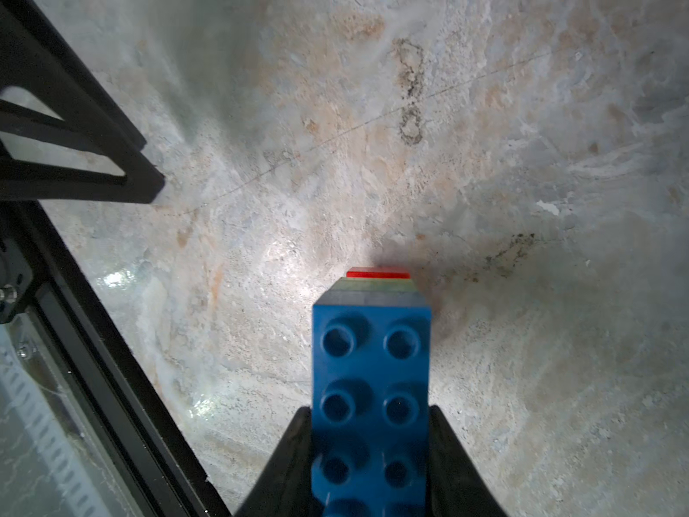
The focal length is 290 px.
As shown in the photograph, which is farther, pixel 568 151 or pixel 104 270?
pixel 104 270

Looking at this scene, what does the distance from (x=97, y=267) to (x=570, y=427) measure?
1.067ft

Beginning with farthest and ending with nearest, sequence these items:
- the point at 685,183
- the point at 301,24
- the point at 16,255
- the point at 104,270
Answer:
the point at 16,255 > the point at 104,270 > the point at 301,24 > the point at 685,183

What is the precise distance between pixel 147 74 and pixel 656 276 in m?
0.313

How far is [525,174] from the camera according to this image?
141 millimetres

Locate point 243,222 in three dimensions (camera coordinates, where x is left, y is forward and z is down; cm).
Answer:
(6.4, 19.2, -2.2)

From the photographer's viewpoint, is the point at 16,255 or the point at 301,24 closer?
the point at 301,24

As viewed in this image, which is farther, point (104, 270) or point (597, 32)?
point (104, 270)

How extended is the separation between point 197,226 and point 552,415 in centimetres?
23.5

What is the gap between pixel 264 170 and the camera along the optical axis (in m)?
0.184

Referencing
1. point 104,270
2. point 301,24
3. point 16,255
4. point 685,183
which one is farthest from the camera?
point 16,255

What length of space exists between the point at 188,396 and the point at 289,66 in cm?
21.8

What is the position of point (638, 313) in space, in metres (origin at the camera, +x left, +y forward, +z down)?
(-0.141, 0.131, 0.025)

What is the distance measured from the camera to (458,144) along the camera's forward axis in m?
0.149

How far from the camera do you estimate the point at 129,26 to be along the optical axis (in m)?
0.204

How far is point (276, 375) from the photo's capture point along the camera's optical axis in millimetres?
195

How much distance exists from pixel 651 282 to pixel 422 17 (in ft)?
0.544

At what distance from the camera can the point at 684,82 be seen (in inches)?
4.68

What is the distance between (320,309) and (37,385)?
1.081 ft

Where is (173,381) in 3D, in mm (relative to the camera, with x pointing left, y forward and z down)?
(124, 222, 83)

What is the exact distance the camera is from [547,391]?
14.6cm

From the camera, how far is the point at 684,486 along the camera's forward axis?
0.132 metres

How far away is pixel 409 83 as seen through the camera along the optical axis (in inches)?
6.05
